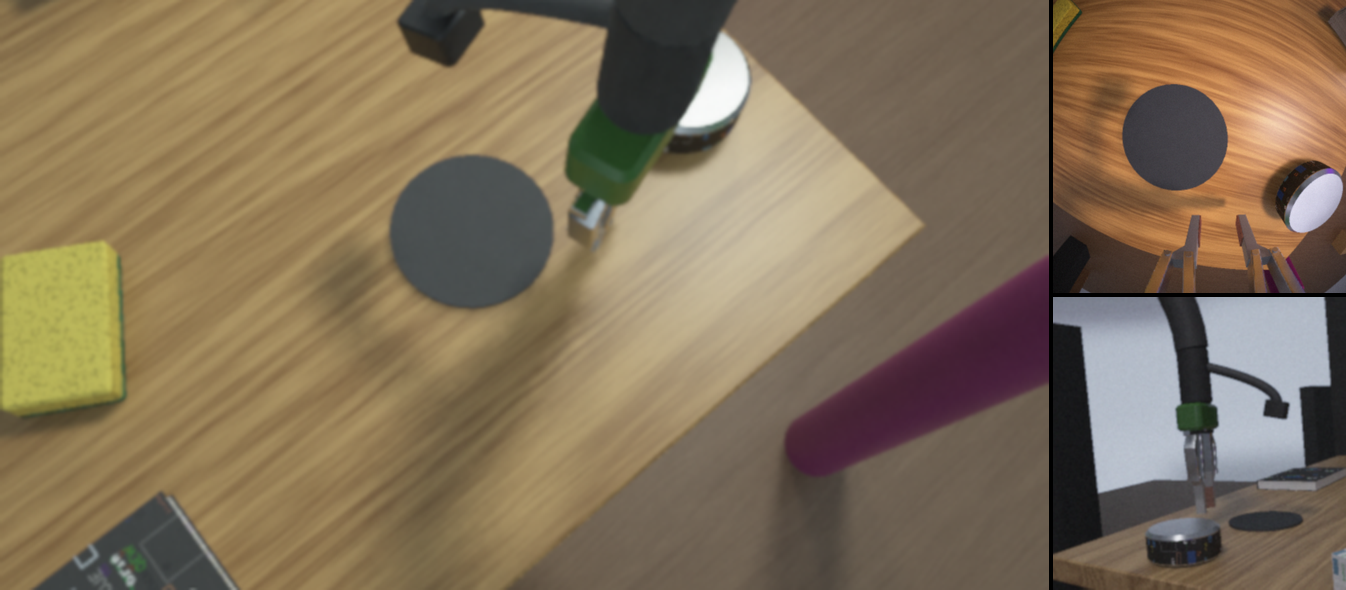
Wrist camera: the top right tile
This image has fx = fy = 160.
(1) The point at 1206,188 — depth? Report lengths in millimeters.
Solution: The camera is 158 millimeters from the point at 1206,188.
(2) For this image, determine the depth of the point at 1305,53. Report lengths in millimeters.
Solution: Maybe 119 millimeters.
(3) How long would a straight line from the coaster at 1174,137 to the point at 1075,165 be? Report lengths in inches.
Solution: About 6 inches apart.
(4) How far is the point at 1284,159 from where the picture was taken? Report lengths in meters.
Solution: I'd estimate 0.15 meters.
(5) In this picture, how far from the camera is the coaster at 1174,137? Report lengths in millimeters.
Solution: The coaster at 1174,137 sits about 142 millimeters away.
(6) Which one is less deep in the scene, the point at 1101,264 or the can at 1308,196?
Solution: The can at 1308,196 is the nearer one.
